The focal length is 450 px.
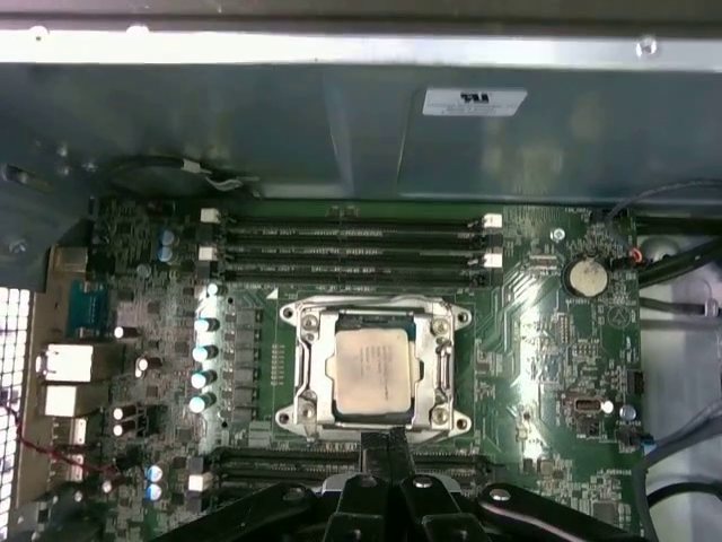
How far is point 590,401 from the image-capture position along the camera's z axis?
22.4 centimetres

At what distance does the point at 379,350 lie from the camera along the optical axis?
0.231 metres

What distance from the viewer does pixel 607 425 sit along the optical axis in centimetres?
23.4

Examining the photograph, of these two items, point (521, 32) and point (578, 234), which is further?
point (578, 234)

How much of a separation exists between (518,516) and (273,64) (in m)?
0.116

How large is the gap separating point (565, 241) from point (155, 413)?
0.791 ft

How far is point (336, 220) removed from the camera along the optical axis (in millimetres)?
245

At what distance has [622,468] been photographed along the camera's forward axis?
0.232 meters

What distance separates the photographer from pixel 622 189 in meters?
0.222

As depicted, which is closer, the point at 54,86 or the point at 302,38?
the point at 302,38

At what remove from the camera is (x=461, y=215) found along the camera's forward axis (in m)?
0.245

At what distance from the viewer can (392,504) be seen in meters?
0.108

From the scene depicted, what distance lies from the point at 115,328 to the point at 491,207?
21.6cm

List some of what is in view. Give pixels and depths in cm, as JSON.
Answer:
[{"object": "round coin battery", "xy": [587, 274], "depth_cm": 23.6}]

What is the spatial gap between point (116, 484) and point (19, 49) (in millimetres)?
212

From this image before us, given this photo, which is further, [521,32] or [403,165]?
[403,165]

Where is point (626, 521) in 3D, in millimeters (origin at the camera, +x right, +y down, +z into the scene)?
(139, 127, 229)

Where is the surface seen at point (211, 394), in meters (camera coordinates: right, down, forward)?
(-0.079, 0.064, 0.239)
